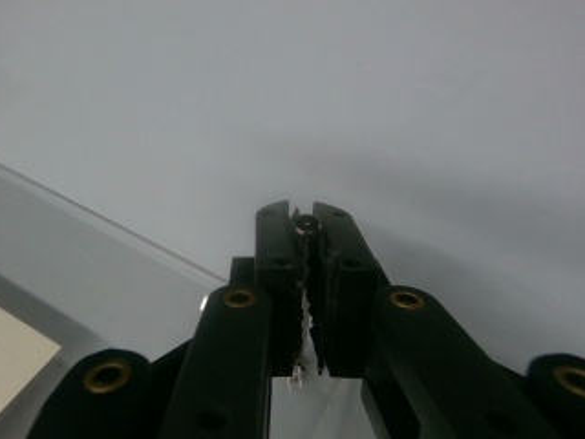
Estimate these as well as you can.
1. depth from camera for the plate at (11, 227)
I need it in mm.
191
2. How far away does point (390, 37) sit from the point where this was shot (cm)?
20.1
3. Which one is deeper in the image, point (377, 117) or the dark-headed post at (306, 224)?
point (377, 117)
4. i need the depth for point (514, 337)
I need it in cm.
12.8
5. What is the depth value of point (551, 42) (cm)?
18.0
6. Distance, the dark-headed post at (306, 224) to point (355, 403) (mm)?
64
